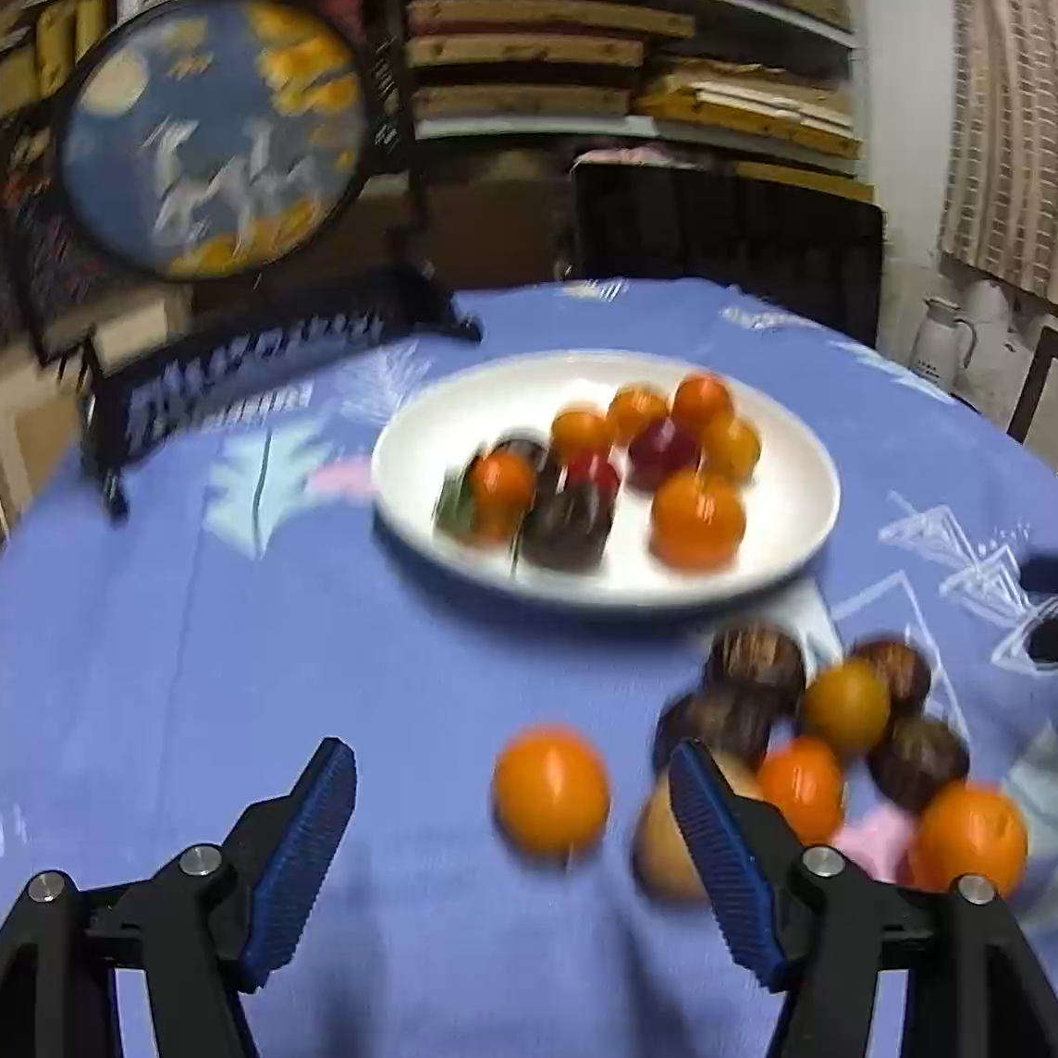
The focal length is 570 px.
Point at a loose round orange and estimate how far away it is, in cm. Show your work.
Location: (549, 800)
Opposite edges: (491, 795), (610, 795)
Size in the image = 610 − 491 = 119 px
Physical size ≈ 3.6 cm
Distance = focal length × physical size ÷ size in the image = 570 × 3.6 ÷ 119 = 17.2 cm
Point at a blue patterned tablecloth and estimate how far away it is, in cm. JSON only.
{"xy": [242, 701], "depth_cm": 22.2}
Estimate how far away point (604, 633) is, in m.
0.241
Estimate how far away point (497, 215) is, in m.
1.054
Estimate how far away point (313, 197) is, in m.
0.393
